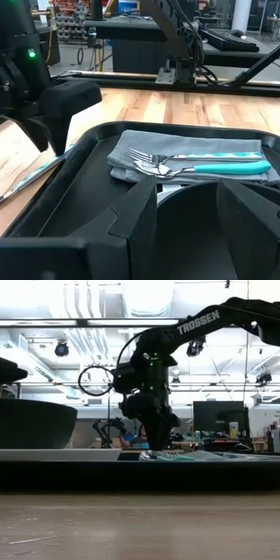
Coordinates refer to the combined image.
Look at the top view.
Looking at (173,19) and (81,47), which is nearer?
(173,19)

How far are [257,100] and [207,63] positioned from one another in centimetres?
39.2

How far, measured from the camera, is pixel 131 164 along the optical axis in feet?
1.204

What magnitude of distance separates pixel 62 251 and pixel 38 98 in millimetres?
288

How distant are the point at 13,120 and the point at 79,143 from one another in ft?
0.357

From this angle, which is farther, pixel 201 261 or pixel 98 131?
pixel 98 131

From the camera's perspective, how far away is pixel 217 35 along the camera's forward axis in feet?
3.590

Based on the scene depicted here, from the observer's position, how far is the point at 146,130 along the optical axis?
0.483 m

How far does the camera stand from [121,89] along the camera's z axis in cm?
73.9

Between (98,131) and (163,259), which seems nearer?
(163,259)

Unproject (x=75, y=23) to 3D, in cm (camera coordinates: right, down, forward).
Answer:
(-121.2, -222.8, 496.6)

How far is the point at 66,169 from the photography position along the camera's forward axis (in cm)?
34.9

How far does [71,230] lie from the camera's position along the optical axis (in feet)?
0.933

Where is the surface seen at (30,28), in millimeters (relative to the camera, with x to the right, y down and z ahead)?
(-119, -122, 288)

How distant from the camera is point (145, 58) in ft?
5.254

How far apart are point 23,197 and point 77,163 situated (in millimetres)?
82

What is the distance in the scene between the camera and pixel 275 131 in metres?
0.513
